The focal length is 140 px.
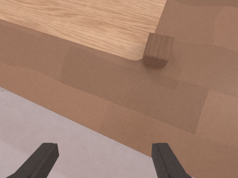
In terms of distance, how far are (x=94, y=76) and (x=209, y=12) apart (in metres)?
0.17

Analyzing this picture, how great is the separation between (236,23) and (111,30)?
0.16m

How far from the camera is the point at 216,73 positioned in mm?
160

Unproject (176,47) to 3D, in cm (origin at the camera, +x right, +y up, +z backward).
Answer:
(7.3, 5.2, -17.1)

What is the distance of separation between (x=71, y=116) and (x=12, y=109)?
89.8cm

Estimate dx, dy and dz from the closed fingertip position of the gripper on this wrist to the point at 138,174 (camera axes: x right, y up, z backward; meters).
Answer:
(0.106, -0.387, -0.583)

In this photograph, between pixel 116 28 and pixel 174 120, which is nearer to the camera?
pixel 174 120

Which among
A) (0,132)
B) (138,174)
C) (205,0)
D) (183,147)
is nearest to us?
(183,147)

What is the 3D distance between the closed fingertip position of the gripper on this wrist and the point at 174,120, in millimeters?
103

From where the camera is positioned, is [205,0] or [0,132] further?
[0,132]

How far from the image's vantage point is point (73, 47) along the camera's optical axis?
19.2 centimetres

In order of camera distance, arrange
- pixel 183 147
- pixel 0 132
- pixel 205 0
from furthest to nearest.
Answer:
pixel 0 132 → pixel 205 0 → pixel 183 147

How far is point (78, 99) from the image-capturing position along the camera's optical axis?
18.0cm

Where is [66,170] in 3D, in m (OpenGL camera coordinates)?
(-0.188, -0.295, -0.486)

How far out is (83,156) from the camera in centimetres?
62.4

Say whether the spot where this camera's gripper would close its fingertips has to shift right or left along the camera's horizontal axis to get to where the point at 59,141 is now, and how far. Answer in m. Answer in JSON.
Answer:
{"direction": "left", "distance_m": 0.290}

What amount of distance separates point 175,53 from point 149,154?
12.8 centimetres

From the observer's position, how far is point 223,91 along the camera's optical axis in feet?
0.51

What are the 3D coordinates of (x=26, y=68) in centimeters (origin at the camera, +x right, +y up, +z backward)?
(-13.6, 3.0, -19.8)

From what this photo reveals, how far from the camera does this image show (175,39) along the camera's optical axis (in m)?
0.17

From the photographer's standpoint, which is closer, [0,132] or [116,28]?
[116,28]

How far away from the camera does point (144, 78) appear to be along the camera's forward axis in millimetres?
171

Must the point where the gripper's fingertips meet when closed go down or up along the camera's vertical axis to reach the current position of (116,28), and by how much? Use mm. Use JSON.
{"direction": "up", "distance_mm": 123}

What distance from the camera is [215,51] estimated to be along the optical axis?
164 mm

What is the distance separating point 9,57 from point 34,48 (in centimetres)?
4.3

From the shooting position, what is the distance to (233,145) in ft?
0.48

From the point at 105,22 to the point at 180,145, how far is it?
185mm
